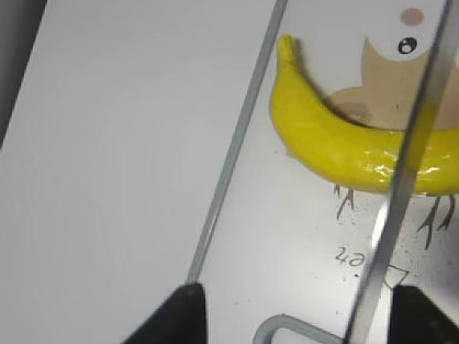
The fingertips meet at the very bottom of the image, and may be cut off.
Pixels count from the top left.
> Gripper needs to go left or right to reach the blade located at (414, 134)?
Right
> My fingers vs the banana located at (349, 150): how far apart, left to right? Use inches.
Right: 1.2 inches
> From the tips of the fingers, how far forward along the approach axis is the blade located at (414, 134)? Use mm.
164 millimeters
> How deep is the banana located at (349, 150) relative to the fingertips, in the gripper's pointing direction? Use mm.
172 millimeters
